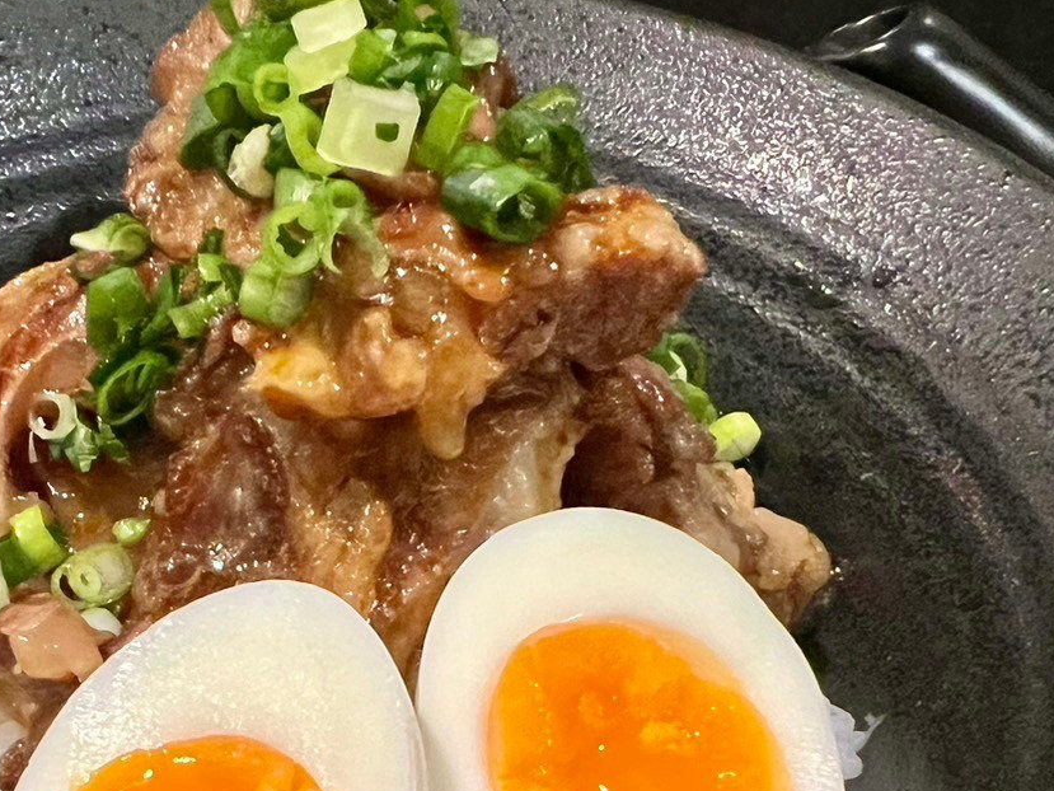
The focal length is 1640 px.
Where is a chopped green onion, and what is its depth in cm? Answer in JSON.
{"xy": [501, 200], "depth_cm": 16.0}
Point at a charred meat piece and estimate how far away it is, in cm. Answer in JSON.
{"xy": [478, 312], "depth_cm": 16.4}
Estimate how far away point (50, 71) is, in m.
0.23
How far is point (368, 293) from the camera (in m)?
0.16
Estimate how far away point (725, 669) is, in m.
0.17
